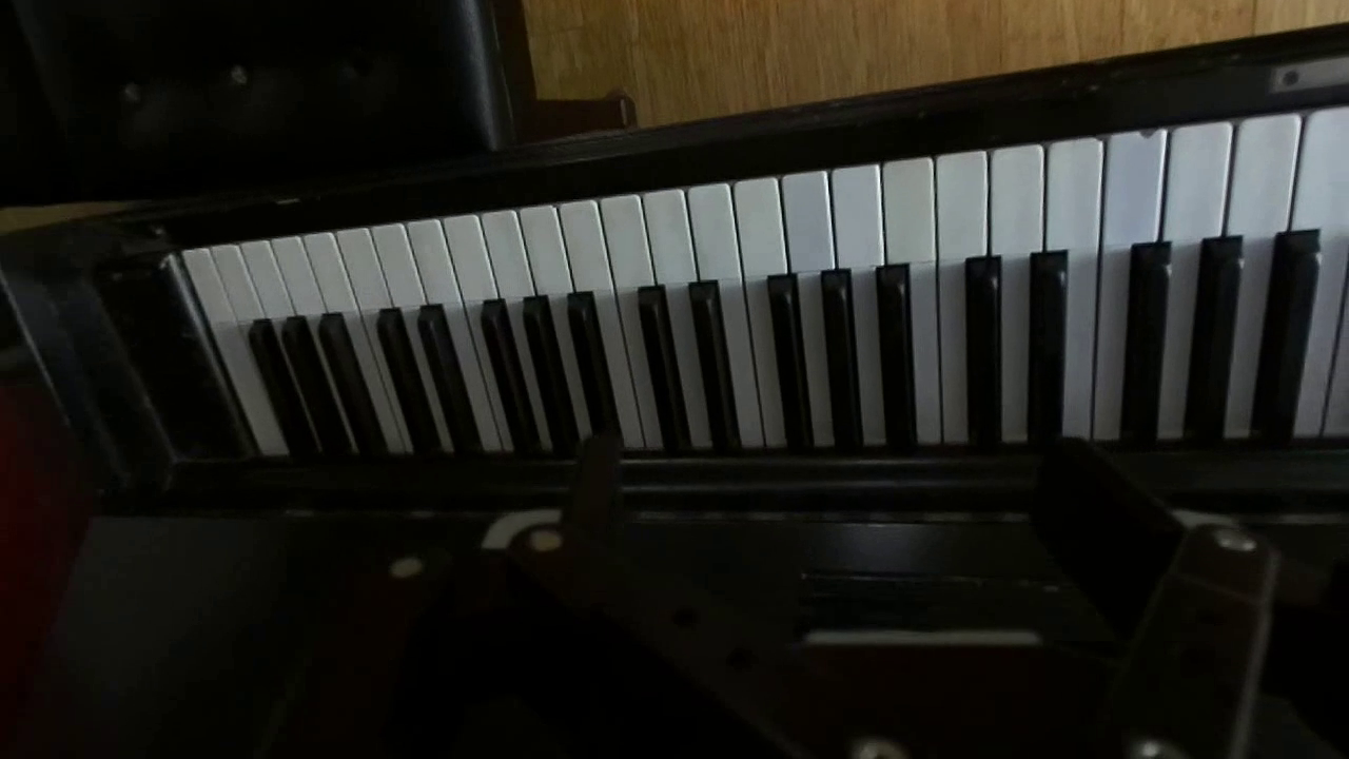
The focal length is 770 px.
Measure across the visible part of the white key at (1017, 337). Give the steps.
Actual size ≈ 14.4 cm
Endpoints: (1017, 147), (1017, 442)
Size in pixels = 442 − 147 = 295 px
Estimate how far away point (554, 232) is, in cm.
41.0
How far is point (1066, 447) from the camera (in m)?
0.15
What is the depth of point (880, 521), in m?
0.40
